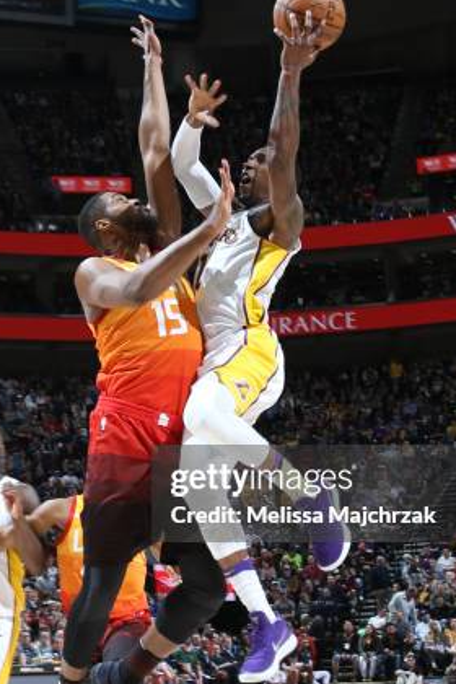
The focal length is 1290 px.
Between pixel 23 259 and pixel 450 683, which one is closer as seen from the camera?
pixel 450 683

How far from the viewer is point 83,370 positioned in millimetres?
31104

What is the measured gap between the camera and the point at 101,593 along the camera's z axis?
16.1 ft

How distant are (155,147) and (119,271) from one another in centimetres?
77

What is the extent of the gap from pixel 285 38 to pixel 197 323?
1.20 m

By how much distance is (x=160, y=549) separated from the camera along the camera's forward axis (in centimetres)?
500

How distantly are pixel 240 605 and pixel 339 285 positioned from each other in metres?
27.0

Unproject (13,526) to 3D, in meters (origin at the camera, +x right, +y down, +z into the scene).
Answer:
(-1.04, 0.89, 6.26)

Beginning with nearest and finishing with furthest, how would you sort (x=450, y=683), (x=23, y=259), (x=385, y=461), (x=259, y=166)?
1. (x=259, y=166)
2. (x=385, y=461)
3. (x=450, y=683)
4. (x=23, y=259)

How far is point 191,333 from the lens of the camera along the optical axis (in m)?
5.20

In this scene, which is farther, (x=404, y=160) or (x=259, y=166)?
(x=404, y=160)

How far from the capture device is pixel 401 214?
97.3 ft

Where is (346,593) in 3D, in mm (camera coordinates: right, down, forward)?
(1791, 3816, 19638)

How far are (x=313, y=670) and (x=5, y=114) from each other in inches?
699

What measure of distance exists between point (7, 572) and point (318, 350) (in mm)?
24256

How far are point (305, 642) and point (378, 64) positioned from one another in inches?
708

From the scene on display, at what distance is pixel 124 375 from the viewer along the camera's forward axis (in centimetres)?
512

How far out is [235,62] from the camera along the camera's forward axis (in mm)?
32516

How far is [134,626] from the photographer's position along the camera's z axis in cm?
636

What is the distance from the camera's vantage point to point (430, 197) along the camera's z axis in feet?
98.9

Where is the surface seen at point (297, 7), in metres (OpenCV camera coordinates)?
(0.27, -1.29, 4.97)

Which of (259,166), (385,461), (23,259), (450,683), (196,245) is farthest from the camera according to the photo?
(23,259)

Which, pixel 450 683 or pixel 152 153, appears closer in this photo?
pixel 152 153
